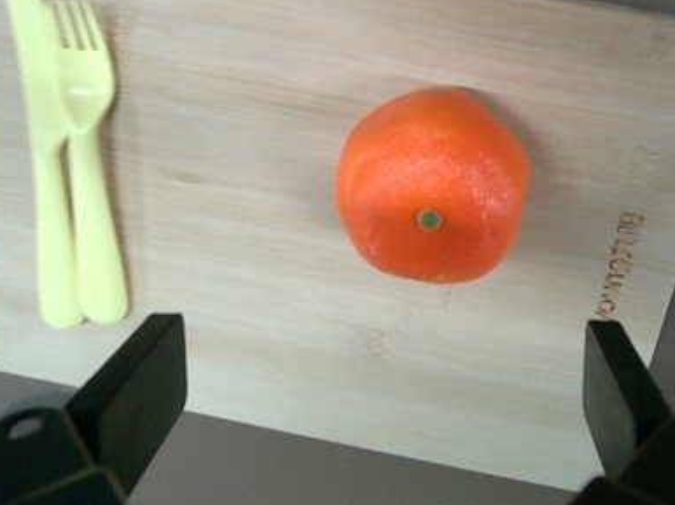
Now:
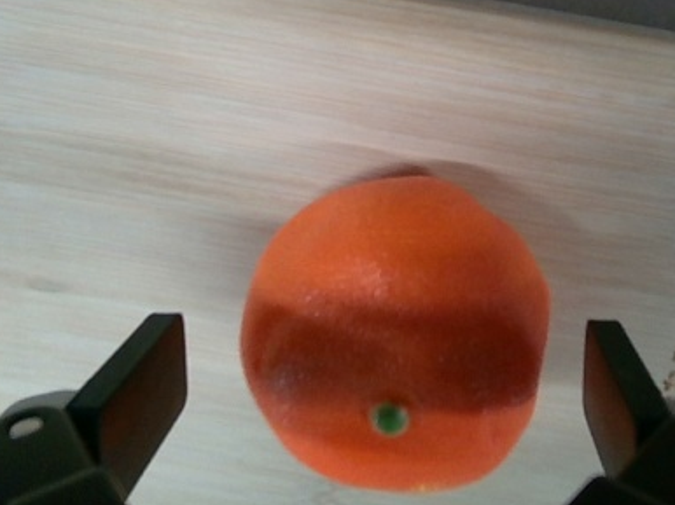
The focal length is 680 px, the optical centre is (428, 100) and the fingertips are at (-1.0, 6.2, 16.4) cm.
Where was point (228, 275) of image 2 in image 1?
[314, 168]
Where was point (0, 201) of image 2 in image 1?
[166, 117]
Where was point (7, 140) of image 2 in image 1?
[176, 74]
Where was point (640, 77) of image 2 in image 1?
[587, 30]
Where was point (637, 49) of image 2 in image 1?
[584, 13]
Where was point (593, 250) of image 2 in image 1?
[560, 149]
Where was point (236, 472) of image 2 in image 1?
[312, 322]
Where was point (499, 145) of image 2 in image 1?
[497, 76]
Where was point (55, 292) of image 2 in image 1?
[195, 183]
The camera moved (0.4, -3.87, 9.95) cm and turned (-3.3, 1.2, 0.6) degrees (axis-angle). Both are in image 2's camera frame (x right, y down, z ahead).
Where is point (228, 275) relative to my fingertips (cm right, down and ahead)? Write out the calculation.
In image 1: (314, 168)
Lens distortion: small
Without the rotation = (314, 168) rotated by (3.3, -1.2, -0.6) degrees = (300, 130)
Disparity in y = 130 - 275 = -145 px
Pixels from centre = 130 - 100 = 30 px
Depth = (focal length * move down - pixels from centre * move ahead) / disparity = (680 * (-3.87) - 30 * 9.95) / (-145) = (-2631.6 - 298.5) / (-145) = -2930.1 / (-145) = 20.2 cm
Right of the camera = (x - centre x) * depth / focal length = (228 - 428) * 20.2 / 680 = -5.9 cm
Down from the camera = (y - centre y) * depth / focal length = (275 - 100) * 20.2 / 680 = 5.2 cm
From the fingertips = (right, down, depth) - fingertips = (-5.9, 5.2, 20.2) - (-1.0, 6.2, 16.4) = (-4.9, -1.0, 3.8) cm
Is that point where the fingertips would close? no
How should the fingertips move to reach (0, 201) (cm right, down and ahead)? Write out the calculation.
In image 1: (166, 117)
Lens distortion: small
Without the rotation = (166, 117) rotated by (3.3, -1.2, -0.6) degrees = (149, 81)
Disparity in x = 149 - 0 = 149 px
Pixels from centre = 149 - 428 = -279 px
Depth = (focal length * move right - pixels from centre * move ahead) / disparity = (680 * 0.4 - (-279) * 9.95) / 149 = (272 - (-2776.05)) / 149 = 3048.05 / 149 = 20.5 cm
Right of the camera = (x - centre x) * depth / focal length = (0 - 428) * 20.5 / 680 = -12.9 cm
Down from the camera = (y - centre y) * depth / focal length = (201 - 100) * 20.5 / 680 = 3.0 cm
From the fingertips = (right, down, depth) - fingertips = (-12.9, 3.0, 20.5) - (-1.0, 6.2, 16.4) = (-11.9, -3.2, 4.1) cm
Is that point where the fingertips would close? no
